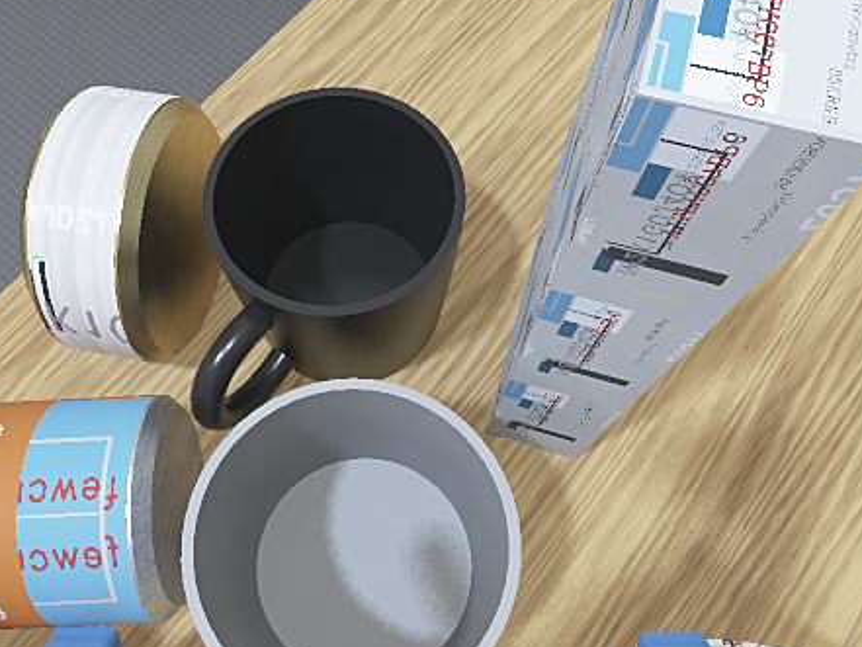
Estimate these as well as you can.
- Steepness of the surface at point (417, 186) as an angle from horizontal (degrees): 88
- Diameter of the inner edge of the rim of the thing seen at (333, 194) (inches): 2.7
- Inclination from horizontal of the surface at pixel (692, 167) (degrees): 90
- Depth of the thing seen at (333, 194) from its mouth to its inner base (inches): 2.7
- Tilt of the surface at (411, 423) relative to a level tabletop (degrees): 89
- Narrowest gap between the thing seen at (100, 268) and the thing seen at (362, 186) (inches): 0.4
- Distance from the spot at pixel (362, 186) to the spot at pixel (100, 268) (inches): 4.0
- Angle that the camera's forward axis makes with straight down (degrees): 23
